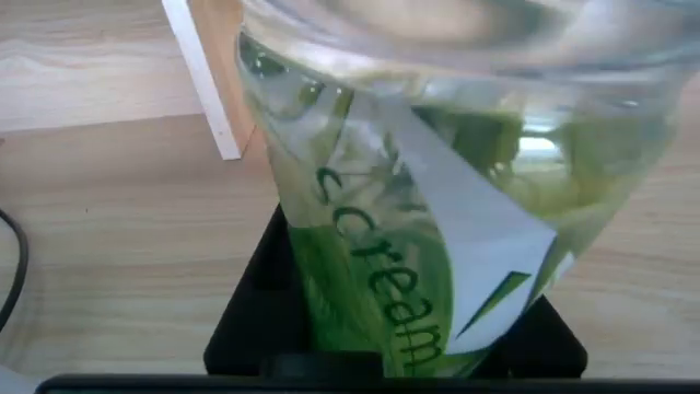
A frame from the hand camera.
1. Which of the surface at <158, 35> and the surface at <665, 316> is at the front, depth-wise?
surface at <665, 316>
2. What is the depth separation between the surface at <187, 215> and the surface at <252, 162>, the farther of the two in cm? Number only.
4.3
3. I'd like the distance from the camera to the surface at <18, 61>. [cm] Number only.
33.7
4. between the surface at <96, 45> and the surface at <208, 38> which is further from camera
surface at <96, 45>
